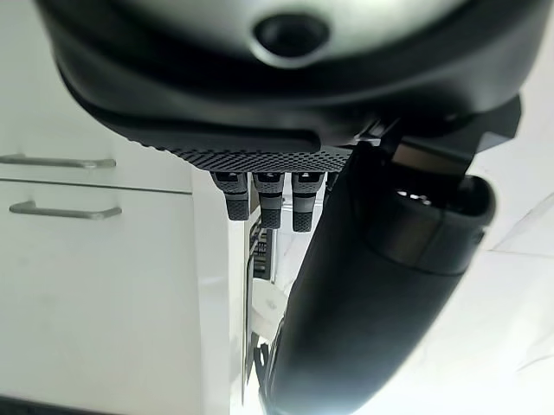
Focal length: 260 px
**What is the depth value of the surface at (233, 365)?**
about 40.0 cm

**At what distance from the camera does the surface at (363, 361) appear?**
about 7.2 cm

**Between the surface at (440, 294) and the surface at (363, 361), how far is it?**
about 2.8 cm

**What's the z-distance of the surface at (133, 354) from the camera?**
about 44.3 cm

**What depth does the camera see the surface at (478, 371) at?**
about 87.7 cm

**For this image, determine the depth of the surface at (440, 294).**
about 6.1 cm

